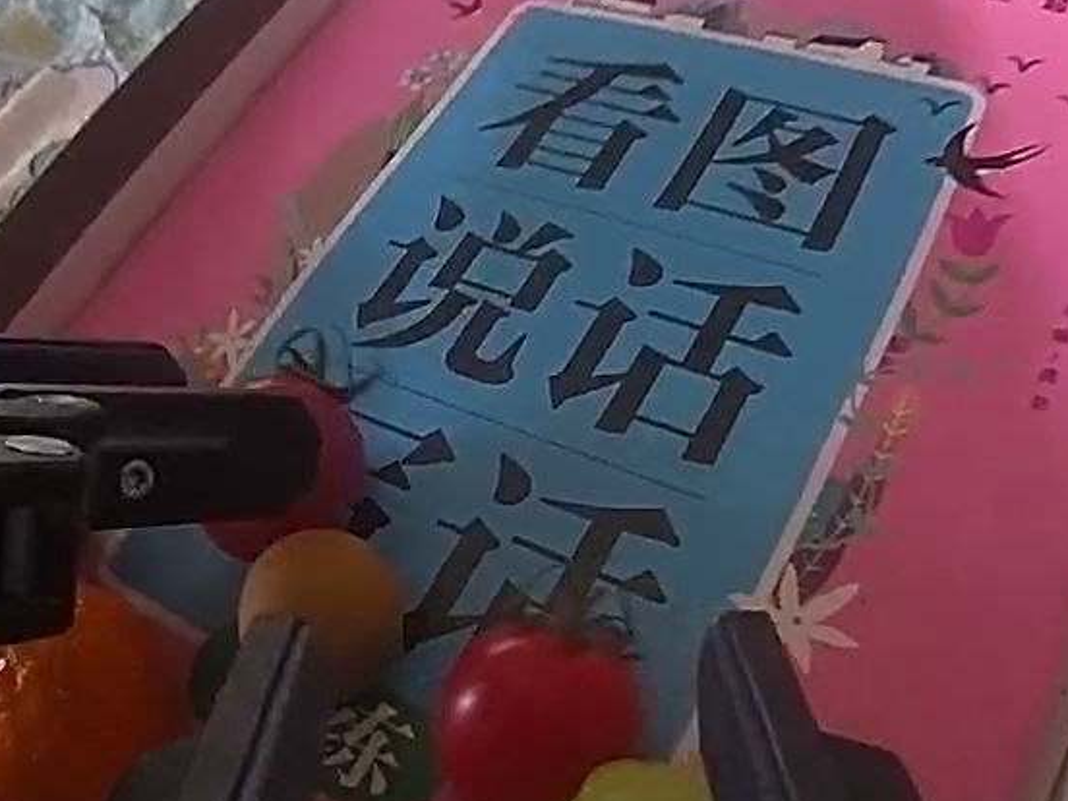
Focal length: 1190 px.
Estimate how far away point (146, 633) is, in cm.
18.0
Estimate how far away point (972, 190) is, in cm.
21.5
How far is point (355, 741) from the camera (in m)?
0.18
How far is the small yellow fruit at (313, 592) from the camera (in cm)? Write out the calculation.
Real span ≈ 2.6 cm
Edges: (261, 554), (399, 655)
Span in the image = √((399 − 261)² + (655 − 554)²) = 171 px
Depth = focal length × real span / span in the image = 1190 × 2.6 / 171 = 18.1 cm
